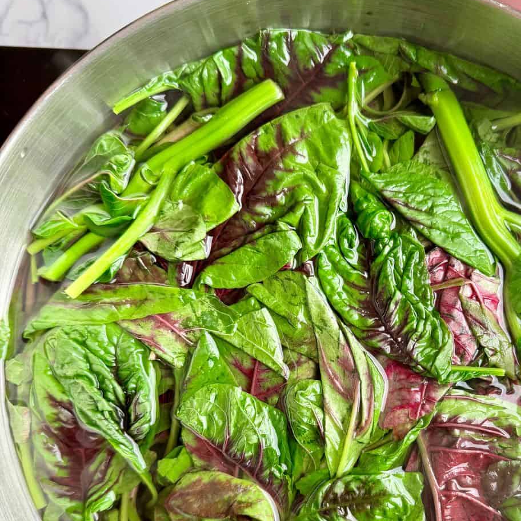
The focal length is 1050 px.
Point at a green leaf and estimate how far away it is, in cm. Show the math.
Location: (169, 320)
Edge pixels: (47, 304), (277, 335)
Apparent size = sqrt((277 - 47)^2 + (335 - 304)^2) = 232 px
True size: about 9.4 cm
Depth = focal length * true size / apparent size = 1050 * 9.4 / 232 = 42.5 cm
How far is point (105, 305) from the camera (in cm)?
42.7
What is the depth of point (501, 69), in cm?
43.2
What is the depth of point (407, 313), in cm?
41.7
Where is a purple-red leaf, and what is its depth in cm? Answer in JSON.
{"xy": [467, 495], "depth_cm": 43.5}
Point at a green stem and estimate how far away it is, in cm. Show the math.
Location: (472, 172)
Edge pixels: (432, 76), (508, 268)
Apparent size = sqrt((508 - 432)^2 + (268 - 76)^2) = 206 px
True size: about 8.5 cm
Depth = focal length * true size / apparent size = 1050 * 8.5 / 206 = 43.3 cm
